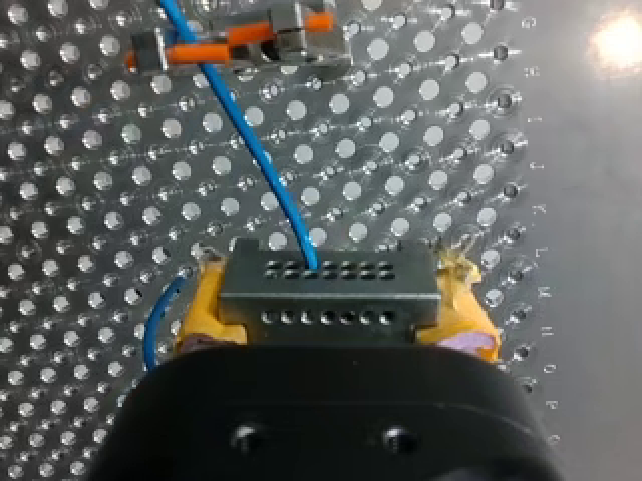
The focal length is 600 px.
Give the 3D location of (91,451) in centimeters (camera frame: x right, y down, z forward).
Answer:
(-13.3, 12.3, 34.9)

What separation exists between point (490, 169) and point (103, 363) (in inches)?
8.92

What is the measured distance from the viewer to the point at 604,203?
0.889 ft

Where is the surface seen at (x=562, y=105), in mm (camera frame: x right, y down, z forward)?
(105, -59, 262)

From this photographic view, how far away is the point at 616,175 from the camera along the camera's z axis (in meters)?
0.267

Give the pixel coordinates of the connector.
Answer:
(330, 287)

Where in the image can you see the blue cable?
(255, 151)

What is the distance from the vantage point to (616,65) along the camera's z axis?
0.255 metres

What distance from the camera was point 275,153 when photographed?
0.284 metres

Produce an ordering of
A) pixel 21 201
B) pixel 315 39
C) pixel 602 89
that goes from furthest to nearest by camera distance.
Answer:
1. pixel 21 201
2. pixel 602 89
3. pixel 315 39

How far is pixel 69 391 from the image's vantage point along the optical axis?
13.33 inches

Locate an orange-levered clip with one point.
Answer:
[239,47]

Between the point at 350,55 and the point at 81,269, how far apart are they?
6.89 inches

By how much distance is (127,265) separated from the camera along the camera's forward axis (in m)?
0.311

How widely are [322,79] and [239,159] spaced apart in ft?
0.178

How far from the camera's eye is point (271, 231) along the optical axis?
11.62 inches

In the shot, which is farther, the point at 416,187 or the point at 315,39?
the point at 416,187

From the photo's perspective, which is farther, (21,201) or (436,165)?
(21,201)

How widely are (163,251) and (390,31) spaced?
0.153 meters

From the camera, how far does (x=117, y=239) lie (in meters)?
0.307
